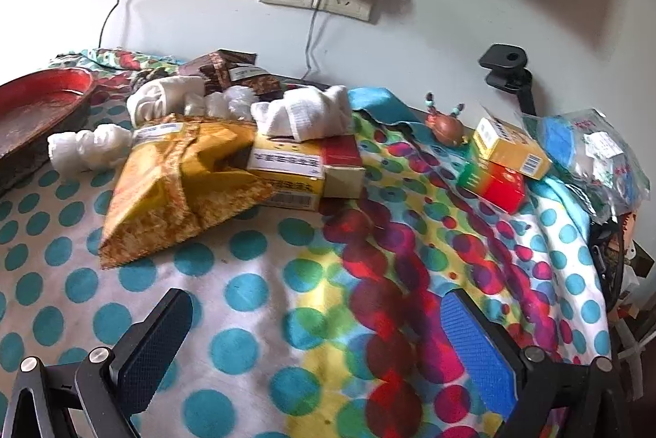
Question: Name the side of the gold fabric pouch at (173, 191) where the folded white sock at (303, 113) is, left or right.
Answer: right

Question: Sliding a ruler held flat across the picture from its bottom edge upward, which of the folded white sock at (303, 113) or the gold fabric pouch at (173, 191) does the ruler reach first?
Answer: the gold fabric pouch

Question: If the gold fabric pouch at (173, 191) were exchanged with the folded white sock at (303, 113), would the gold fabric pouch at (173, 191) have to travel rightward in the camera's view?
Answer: yes

